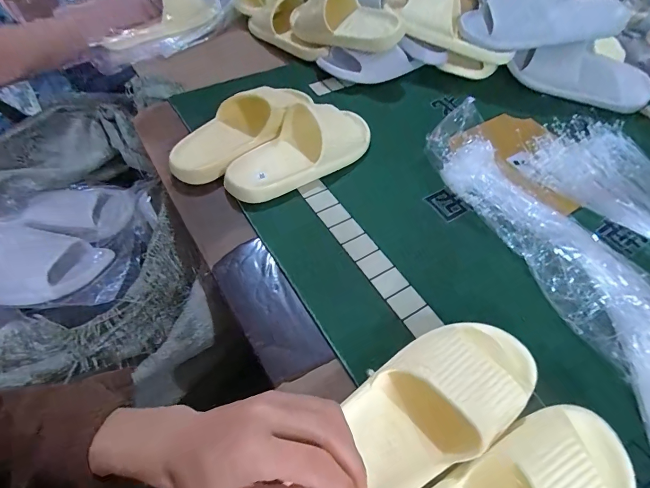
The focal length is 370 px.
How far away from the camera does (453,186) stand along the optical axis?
525 mm

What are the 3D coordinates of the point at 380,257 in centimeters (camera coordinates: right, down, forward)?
(7.0, 1.8, 46.6)

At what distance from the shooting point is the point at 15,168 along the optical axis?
663 mm

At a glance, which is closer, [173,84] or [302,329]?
[302,329]

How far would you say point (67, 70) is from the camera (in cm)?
74.3

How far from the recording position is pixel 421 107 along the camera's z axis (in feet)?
2.30

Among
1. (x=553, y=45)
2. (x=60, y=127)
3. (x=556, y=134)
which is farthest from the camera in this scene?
(x=60, y=127)

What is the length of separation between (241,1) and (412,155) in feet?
1.97

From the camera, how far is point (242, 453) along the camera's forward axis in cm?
20.8

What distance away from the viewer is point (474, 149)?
528 millimetres

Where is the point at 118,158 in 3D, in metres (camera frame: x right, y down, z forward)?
(-0.434, -0.179, 0.769)

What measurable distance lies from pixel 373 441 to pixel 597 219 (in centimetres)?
46.2

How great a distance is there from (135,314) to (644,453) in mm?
575

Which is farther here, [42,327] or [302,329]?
[42,327]

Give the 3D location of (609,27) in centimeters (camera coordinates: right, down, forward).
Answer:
(49.4, -37.5, 63.5)

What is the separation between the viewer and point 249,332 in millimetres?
410

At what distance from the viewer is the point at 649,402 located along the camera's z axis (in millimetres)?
363

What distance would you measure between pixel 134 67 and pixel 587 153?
84.4 centimetres

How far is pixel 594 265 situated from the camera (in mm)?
449

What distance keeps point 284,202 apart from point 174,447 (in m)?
0.34

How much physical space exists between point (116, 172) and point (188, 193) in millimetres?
356

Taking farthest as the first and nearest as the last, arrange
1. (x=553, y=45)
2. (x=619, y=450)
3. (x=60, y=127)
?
(x=60, y=127) > (x=553, y=45) > (x=619, y=450)

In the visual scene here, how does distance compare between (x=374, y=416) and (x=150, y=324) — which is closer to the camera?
(x=374, y=416)
